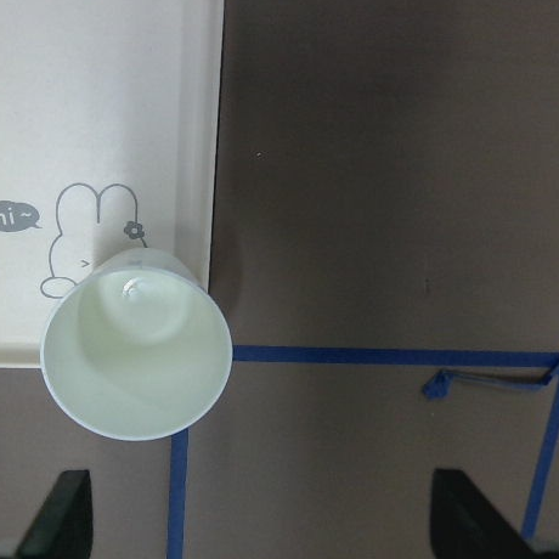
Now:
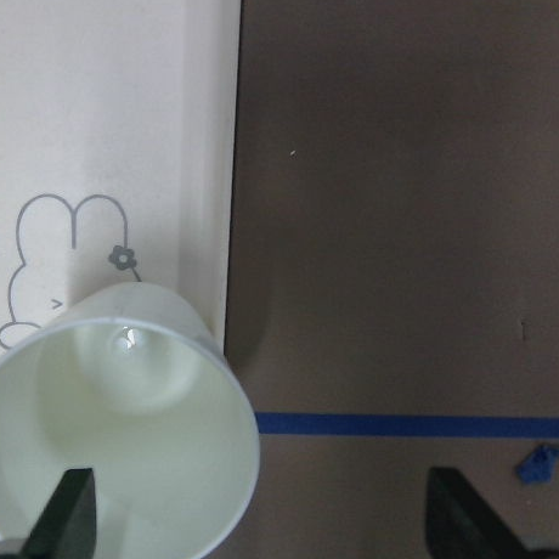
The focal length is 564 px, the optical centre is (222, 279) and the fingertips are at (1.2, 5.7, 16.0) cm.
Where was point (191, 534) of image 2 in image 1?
[184, 412]
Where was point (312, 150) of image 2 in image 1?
[273, 152]
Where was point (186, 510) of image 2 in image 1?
[181, 399]
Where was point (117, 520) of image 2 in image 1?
[135, 407]
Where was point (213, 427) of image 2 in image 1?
[202, 348]
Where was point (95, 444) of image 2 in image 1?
[119, 363]
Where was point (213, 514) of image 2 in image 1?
[199, 399]
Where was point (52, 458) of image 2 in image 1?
[93, 371]
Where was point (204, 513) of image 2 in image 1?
[193, 399]
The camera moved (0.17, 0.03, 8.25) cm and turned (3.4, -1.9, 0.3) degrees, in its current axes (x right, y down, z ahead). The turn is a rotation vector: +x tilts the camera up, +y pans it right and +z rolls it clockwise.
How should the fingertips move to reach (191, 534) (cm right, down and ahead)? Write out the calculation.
Same point in image 1: (184, 412)
Lens distortion: small
Without the rotation = (184, 412) rotated by (-3.4, 1.9, -0.3) degrees = (203, 448)
Disparity in y = 448 − 534 = -86 px
Pixels from centre = 448 − 279 = 169 px
Depth = (focal length × move down − pixels from centre × move ahead) / disparity = (564 × 0.03 − 169 × 8.25) / (-86) = (16.92 − 1394.25) / (-86) = -1377.33 / (-86) = 16.0 cm
Right of the camera = (x − centre x) × depth / focal length = (191 − 222) × 16.0 / 564 = -0.9 cm
Down from the camera = (y − centre y) × depth / focal length = (534 − 279) × 16.0 / 564 = 7.2 cm
From the fingertips = (right, down, depth) − fingertips = (-0.9, 7.2, 16.0) − (1.2, 5.7, 16.0) = (-2.1, 1.5, 0.0) cm
If I closed now, would that point be between the fingertips? maybe
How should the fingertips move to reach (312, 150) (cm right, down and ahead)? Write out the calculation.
Same point in image 1: (273, 152)
Lens distortion: small
Without the rotation = (273, 152) rotated by (-3.4, 1.9, -0.3) degrees = (291, 186)
Disparity in y = 186 − 150 = 36 px
Pixels from centre = 186 − 279 = -93 px
Depth = (focal length × move down − pixels from centre × move ahead) / disparity = (564 × 0.03 − (-93) × 8.25) / 36 = (16.92 − (-767.25)) / 36 = 784.17 / 36 = 21.8 cm
Right of the camera = (x − centre x) × depth / focal length = (312 − 222) × 21.8 / 564 = 3.5 cm
Down from the camera = (y − centre y) × depth / focal length = (150 − 279) × 21.8 / 564 = -5.0 cm
From the fingertips = (right, down, depth) − fingertips = (3.5, -5.0, 21.8) − (1.2, 5.7, 16.0) = (2.3, -10.7, 5.8) cm
If I closed now, would that point be between the fingertips? no
